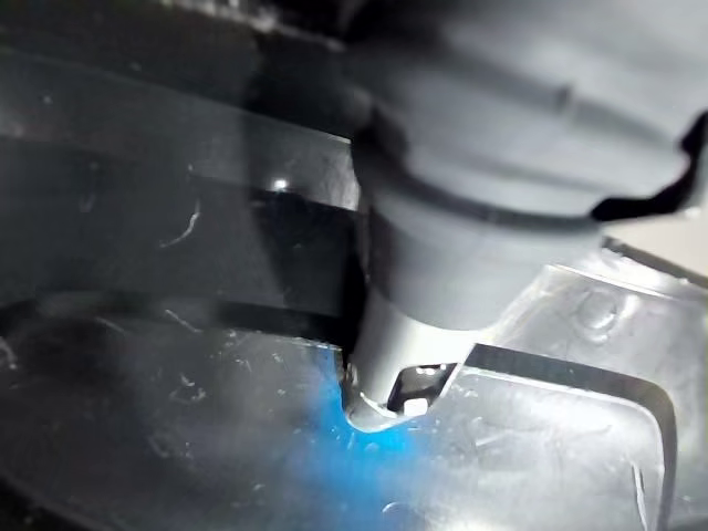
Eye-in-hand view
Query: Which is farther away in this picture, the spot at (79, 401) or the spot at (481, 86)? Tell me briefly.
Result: The spot at (79, 401) is further away.
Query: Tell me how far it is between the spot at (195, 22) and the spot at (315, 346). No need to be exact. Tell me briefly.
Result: Around 3 in.
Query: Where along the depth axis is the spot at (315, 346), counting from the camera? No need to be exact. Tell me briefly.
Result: Roughly 4 in from the viewpoint.
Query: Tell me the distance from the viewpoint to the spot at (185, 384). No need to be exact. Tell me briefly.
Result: Estimated at 4 in.
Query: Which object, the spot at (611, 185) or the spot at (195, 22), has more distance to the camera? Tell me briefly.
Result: It's the spot at (195, 22).
